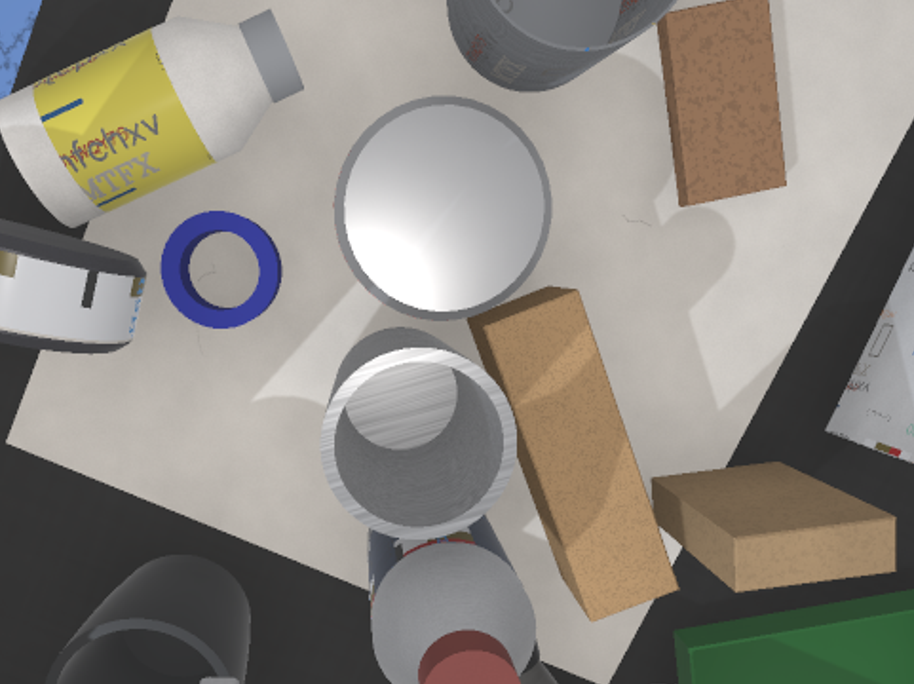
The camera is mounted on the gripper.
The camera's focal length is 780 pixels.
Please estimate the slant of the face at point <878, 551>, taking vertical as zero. 90°
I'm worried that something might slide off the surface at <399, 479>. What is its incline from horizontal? 89°
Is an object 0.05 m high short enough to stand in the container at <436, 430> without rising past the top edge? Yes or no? yes
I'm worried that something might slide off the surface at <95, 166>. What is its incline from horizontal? 33°
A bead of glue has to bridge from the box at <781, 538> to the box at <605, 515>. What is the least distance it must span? 0.01 m
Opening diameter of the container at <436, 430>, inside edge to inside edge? 0.05 m
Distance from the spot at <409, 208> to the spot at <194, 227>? 0.09 m
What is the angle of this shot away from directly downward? 10°
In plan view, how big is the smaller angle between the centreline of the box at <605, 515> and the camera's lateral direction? 69°
